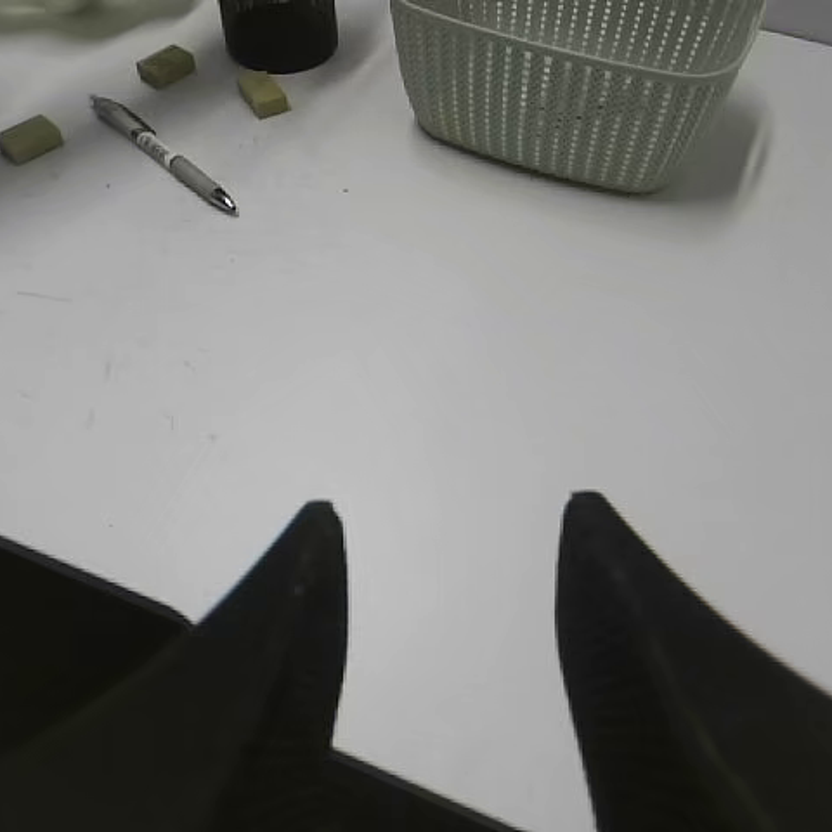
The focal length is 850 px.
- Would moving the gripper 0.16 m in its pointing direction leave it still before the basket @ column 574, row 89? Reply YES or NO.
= YES
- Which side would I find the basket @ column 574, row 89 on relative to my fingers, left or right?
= right
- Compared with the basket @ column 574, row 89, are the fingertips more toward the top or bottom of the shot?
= bottom
